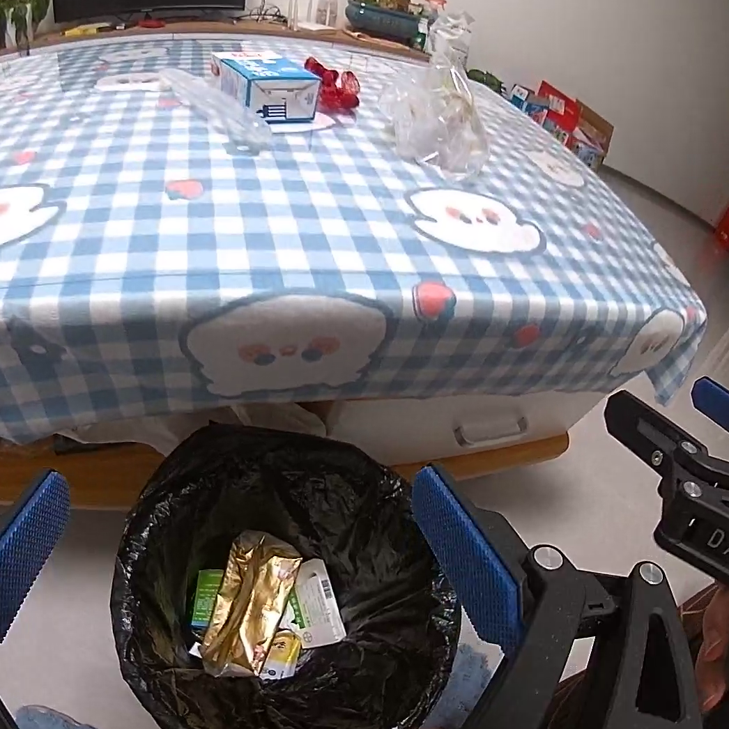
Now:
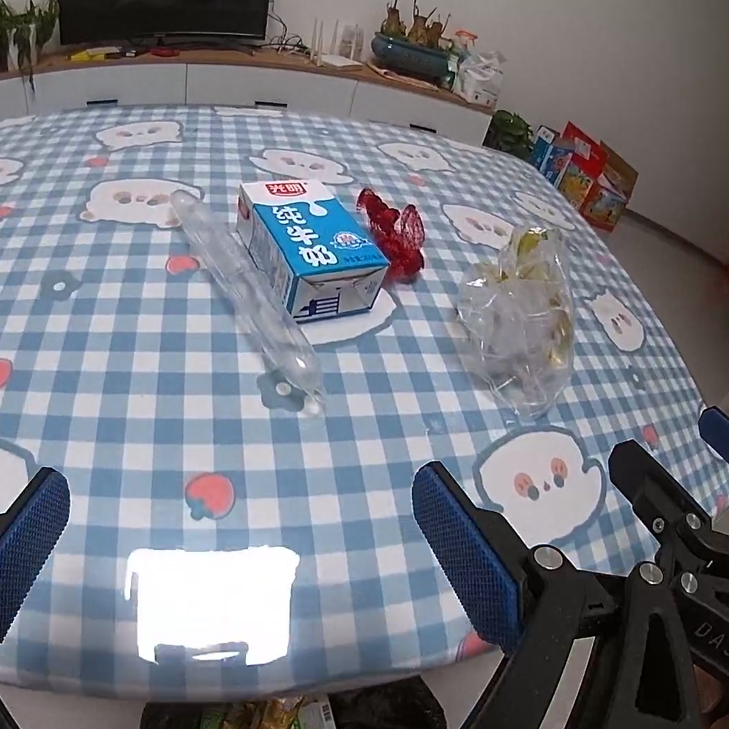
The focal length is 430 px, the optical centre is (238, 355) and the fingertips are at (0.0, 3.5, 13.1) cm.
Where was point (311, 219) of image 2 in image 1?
[263, 64]
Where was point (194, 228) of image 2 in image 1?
[178, 82]
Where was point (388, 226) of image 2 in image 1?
[330, 82]
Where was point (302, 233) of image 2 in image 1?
[256, 68]
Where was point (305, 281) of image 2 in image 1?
[256, 86]
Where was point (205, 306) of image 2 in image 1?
[185, 118]
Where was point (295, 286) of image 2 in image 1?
[249, 90]
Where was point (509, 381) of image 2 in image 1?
[433, 155]
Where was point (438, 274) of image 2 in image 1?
[374, 113]
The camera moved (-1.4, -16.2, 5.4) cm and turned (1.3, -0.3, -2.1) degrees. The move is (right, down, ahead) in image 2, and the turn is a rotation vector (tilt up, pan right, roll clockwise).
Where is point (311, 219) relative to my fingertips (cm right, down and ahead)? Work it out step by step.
Match in image 1: (263, 64)
Lens distortion: too large to triangulate
Estimated depth ≈ 27.1 cm
Right of the camera ≈ 4.8 cm
Down from the camera ≈ -8.9 cm
From the fingertips = (right, down, depth) - fingertips = (4.8, -8.9, 27.1) - (0.0, 3.5, 13.1) = (4.8, -12.4, 14.0) cm
Between the fingers? no
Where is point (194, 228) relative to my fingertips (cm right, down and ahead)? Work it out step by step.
Match in image 1: (178, 82)
Lens distortion: too large to triangulate
Estimated depth ≈ 29.9 cm
Right of the camera ≈ -3.2 cm
Down from the camera ≈ -9.2 cm
From the fingertips = (right, down, depth) - fingertips = (-3.2, -9.2, 29.9) - (0.0, 3.5, 13.1) = (-3.2, -12.7, 16.8) cm
Between the fingers? no
